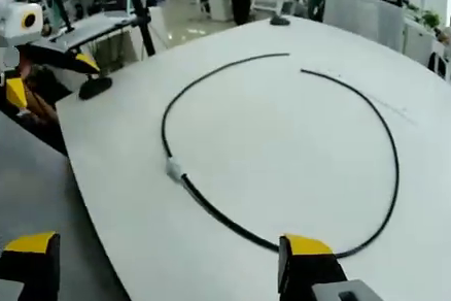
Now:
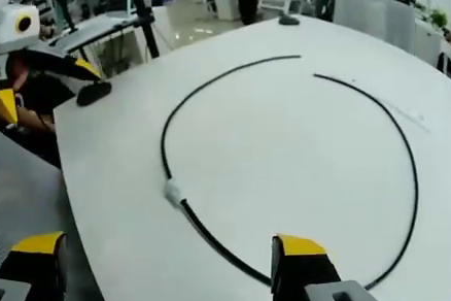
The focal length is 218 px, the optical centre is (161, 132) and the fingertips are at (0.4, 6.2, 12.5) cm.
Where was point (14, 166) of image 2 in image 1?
[25, 155]
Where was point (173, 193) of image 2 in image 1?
[174, 169]
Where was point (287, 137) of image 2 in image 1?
[278, 127]
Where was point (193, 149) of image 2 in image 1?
[191, 137]
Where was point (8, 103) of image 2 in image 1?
[18, 91]
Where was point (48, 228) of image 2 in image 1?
[55, 217]
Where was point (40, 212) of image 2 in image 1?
[50, 200]
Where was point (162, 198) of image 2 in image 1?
[164, 176]
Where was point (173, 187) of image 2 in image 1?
[174, 163]
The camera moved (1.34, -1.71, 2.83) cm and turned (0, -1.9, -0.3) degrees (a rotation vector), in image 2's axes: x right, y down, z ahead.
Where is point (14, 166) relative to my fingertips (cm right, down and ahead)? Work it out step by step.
Same point in image 1: (25, 155)
Lens distortion: too large to triangulate
Depth ≈ 27.2 cm
Right of the camera ≈ -22.1 cm
Down from the camera ≈ 5.0 cm
Offset = (right, down, depth) - fingertips = (-22.1, 5.0, 27.2) - (0.4, 6.2, 12.5) = (-22.5, -1.2, 14.7) cm
Between the fingers? no
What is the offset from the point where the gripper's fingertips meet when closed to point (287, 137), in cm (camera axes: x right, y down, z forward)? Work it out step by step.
Same point in image 1: (278, 127)
Lens distortion: too large to triangulate
Depth ≈ 28.5 cm
Right of the camera ≈ 18.7 cm
Down from the camera ≈ 0.7 cm
Offset = (right, down, depth) - fingertips = (18.7, 0.7, 28.5) - (0.4, 6.2, 12.5) = (18.3, -5.5, 16.0) cm
Between the fingers? no
